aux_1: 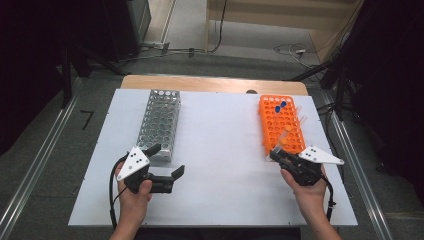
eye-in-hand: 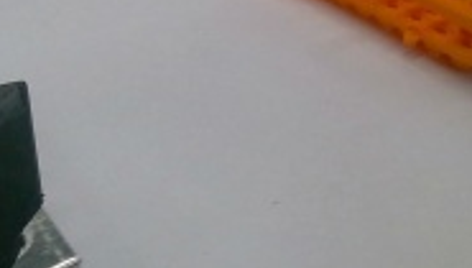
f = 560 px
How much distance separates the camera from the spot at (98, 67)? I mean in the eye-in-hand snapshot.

It's about 34.6cm away.

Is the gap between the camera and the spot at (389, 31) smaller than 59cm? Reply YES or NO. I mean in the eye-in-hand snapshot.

YES

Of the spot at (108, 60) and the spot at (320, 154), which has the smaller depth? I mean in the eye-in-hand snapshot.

That would be the spot at (320, 154).

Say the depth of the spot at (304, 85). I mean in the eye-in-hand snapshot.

Around 35.9cm.

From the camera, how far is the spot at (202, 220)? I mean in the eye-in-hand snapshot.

Maybe 25.9cm.

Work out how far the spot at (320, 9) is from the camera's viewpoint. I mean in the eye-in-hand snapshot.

Roughly 44.8cm.

